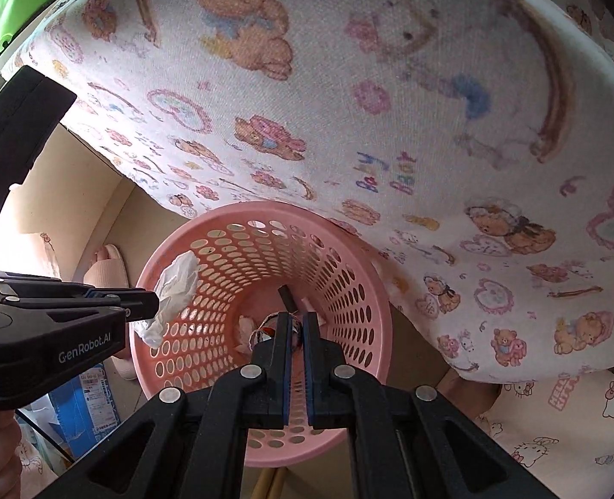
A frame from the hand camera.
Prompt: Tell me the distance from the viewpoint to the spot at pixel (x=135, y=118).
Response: Approx. 11.8 cm.

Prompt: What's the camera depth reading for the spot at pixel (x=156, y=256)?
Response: Approx. 22.3 cm.

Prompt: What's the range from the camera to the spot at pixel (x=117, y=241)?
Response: Approx. 46.1 cm.

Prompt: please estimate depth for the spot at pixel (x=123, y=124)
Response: Approx. 13.2 cm.

